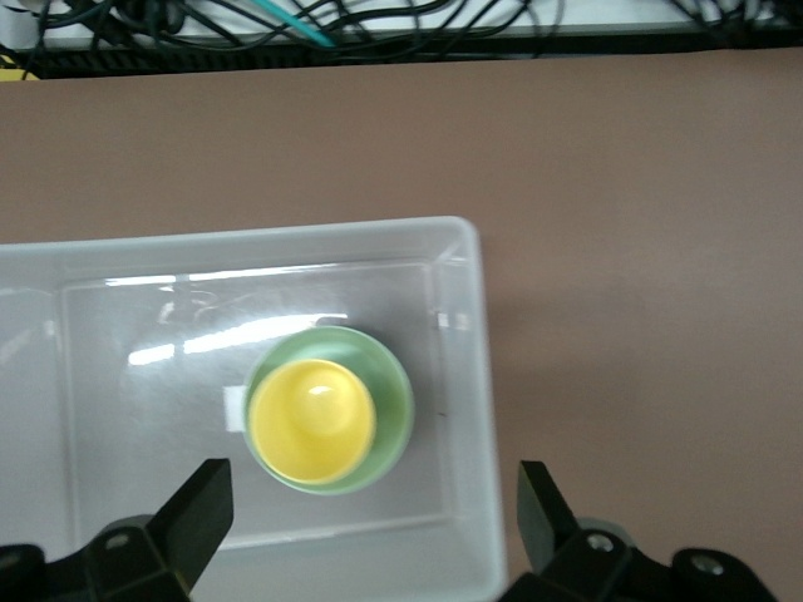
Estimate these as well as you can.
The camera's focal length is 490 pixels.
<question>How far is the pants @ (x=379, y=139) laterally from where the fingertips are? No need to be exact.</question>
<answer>Not visible</answer>
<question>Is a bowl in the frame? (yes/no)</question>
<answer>Yes</answer>
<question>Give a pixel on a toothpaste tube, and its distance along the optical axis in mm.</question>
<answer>Not found</answer>
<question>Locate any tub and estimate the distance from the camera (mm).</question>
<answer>(x=476, y=326), 306mm</answer>
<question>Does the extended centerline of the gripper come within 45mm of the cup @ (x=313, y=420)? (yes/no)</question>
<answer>No</answer>
